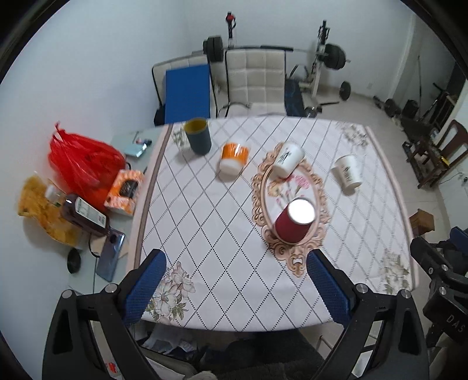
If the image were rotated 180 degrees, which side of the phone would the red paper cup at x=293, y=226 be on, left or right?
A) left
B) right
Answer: A)
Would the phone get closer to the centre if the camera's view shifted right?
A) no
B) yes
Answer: A)
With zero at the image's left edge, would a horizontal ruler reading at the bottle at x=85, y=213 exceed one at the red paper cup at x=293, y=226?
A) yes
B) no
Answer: B)
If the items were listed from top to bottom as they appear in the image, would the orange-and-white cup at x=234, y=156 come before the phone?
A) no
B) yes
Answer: B)
